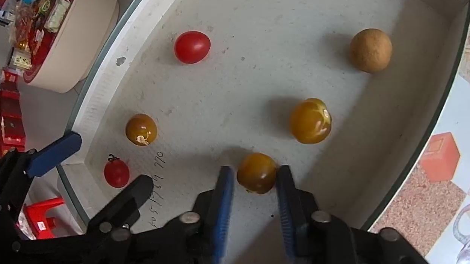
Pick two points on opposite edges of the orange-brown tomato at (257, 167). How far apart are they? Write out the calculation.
Real span ≈ 2.1 cm
Endpoints: (252, 192), (261, 153)
Span in the image = √((261 - 252)² + (192 - 153)²) = 40 px
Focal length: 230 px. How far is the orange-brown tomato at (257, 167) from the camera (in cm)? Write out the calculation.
Distance = focal length · real span / span in the image = 230 · 2.1 / 40 = 12.1 cm
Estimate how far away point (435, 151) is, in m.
0.11
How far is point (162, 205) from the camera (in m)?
0.15
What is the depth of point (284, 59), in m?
0.14
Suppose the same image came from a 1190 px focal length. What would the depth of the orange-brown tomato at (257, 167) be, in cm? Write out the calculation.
Distance = focal length · real span / span in the image = 1190 · 2.1 / 40 = 62.5 cm
